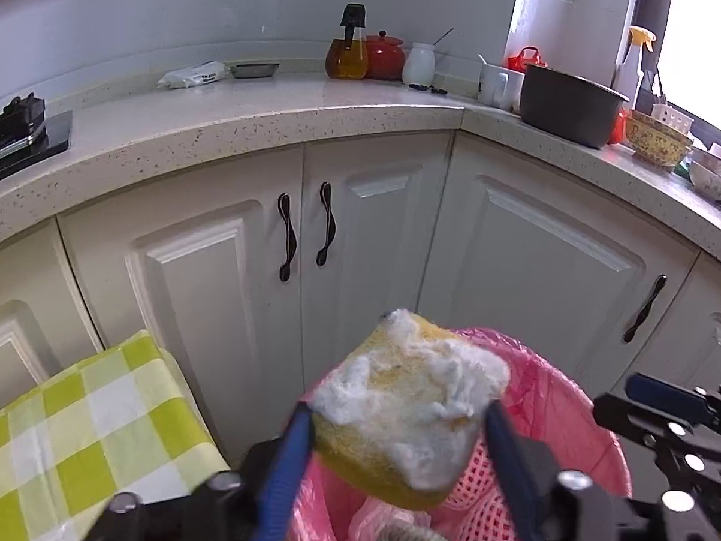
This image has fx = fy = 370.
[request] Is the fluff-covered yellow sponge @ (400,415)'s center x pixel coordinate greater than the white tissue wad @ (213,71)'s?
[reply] yes
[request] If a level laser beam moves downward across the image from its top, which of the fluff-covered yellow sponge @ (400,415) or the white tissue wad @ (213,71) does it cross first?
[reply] the white tissue wad
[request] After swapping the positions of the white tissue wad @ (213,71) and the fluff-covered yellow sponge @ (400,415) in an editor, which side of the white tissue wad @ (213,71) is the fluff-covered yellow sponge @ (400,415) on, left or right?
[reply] left
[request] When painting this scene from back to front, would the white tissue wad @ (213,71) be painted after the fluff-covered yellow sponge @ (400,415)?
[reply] no
